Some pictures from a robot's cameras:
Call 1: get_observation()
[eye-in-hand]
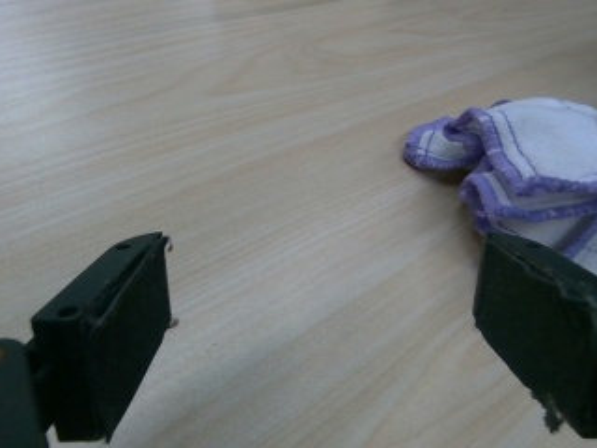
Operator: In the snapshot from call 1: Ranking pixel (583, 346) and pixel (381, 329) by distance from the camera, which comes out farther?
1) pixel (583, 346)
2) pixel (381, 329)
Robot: 2
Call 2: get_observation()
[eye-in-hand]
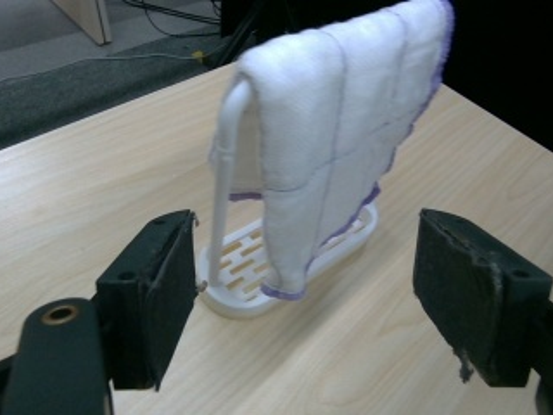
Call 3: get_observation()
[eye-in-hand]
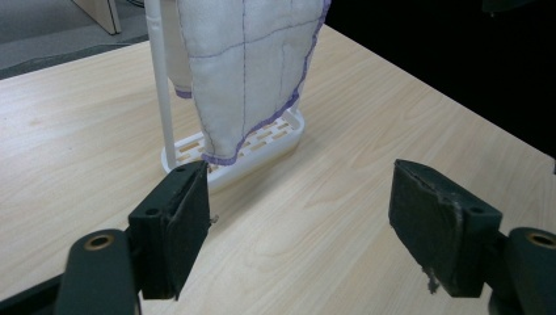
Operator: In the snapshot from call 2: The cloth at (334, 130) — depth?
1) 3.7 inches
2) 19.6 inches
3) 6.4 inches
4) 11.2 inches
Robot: 3
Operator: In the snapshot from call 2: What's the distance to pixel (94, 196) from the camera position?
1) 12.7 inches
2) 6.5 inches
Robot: 1
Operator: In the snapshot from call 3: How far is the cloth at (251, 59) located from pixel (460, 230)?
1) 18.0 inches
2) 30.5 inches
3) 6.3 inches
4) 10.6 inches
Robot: 3
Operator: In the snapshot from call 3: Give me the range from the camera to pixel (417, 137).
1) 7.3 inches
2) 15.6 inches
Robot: 2
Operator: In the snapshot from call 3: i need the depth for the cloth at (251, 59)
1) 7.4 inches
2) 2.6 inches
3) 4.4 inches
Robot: 1
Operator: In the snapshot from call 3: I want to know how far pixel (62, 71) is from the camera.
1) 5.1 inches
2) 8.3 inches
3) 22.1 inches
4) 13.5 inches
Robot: 4
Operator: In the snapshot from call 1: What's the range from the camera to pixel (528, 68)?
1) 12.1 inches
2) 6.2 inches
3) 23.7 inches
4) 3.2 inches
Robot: 1
